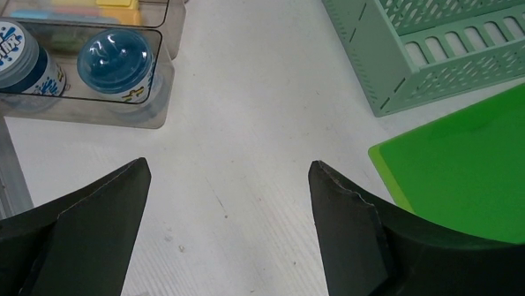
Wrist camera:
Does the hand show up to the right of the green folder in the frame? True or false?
False
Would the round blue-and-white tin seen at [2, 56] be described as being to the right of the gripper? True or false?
False
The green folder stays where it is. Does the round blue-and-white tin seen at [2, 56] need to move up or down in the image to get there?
down
